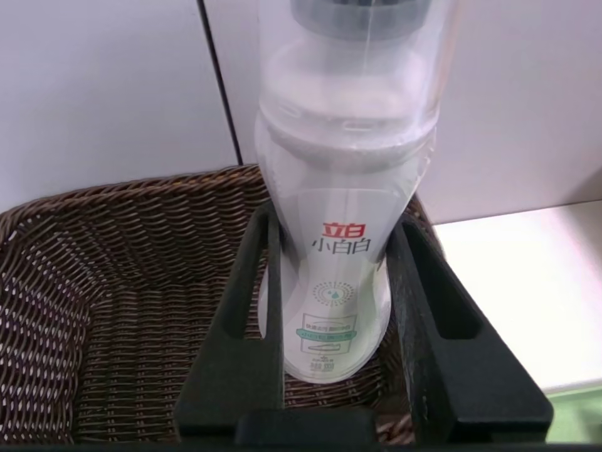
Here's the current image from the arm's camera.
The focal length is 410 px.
(1) Find the depth of the spot at pixel (135,94).
Solution: 25.2 cm.
(2) Compared with the spot at pixel (532,63), is the spot at pixel (461,174) closer to the camera? (Y/N)
Solution: N.
(3) how far away is the spot at pixel (28,220) from the camera in this shot
Solution: 29.4 cm.
(4) Find the distance between the spot at pixel (251,164) and the camera.
Solution: 30.6 cm.
(5) Hey, which is nearer the camera, the spot at pixel (210,355) or the spot at pixel (390,346)?
Solution: The spot at pixel (210,355).
